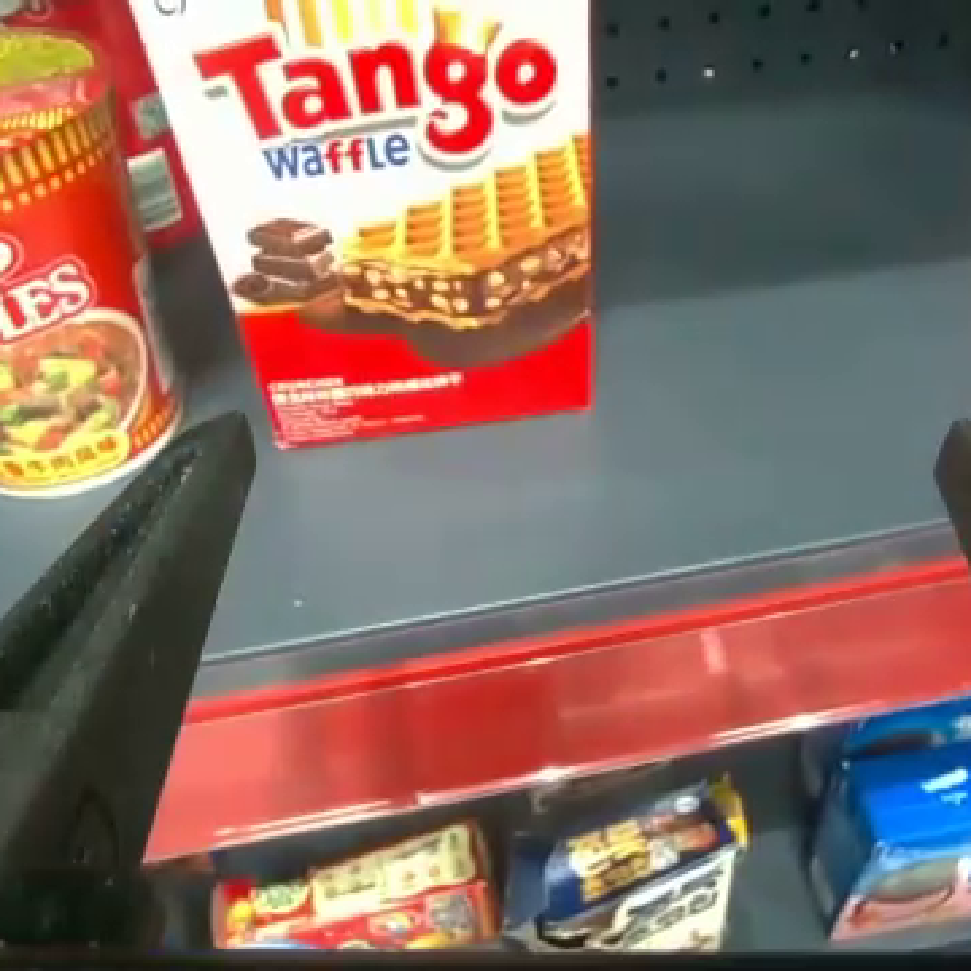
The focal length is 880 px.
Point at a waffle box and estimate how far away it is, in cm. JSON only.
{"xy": [378, 117], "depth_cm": 20.4}
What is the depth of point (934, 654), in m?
0.237
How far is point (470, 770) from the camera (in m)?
0.226
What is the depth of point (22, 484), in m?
0.260
